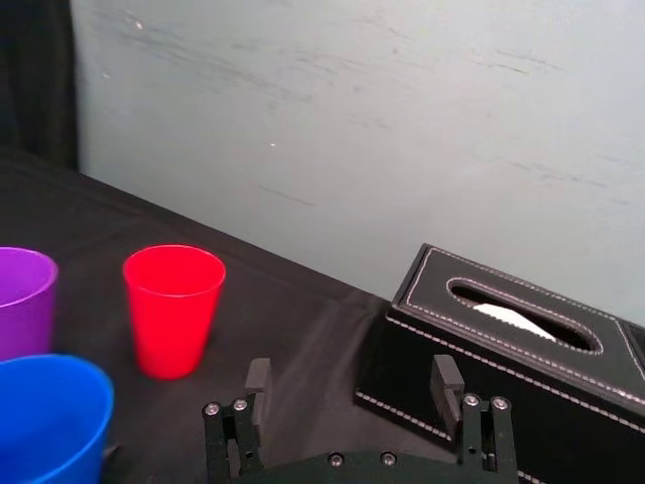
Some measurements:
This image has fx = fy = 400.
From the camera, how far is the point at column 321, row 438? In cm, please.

It's roughly 27.3 centimeters from the lens.

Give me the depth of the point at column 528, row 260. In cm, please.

It's about 66.9 centimeters away.

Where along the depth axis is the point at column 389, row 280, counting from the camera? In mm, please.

Depth: 768 millimeters.

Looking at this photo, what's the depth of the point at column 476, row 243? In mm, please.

688 millimeters from the camera.

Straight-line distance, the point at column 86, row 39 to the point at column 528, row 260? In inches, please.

Around 37.6 inches.

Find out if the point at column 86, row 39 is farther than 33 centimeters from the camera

yes

